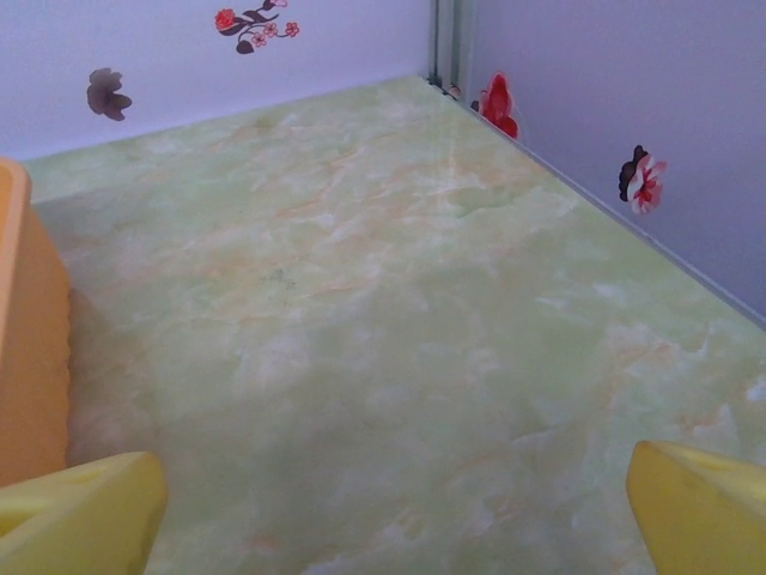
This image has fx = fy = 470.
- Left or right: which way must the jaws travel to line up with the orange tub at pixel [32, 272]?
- left
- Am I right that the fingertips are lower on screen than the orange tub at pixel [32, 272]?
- yes
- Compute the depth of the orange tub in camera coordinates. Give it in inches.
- 7.2 inches
